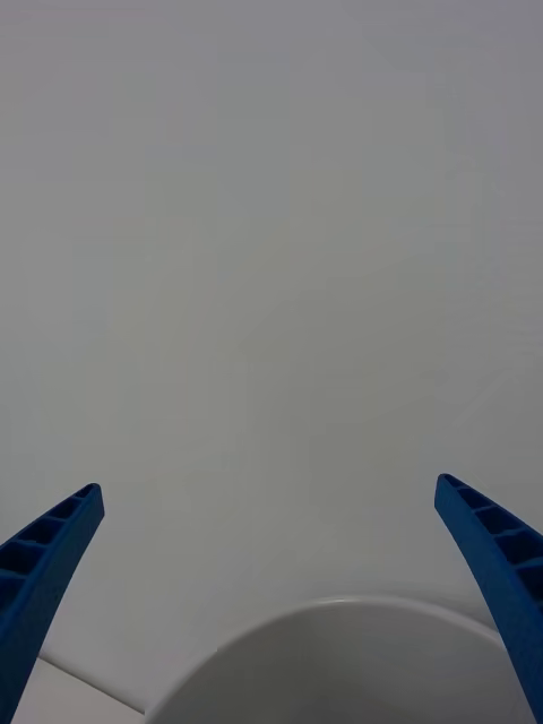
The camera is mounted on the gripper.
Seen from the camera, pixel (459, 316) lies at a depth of 7.6 inches.
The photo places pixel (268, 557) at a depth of 11.1 inches.
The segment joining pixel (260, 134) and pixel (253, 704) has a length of 12.1 inches.
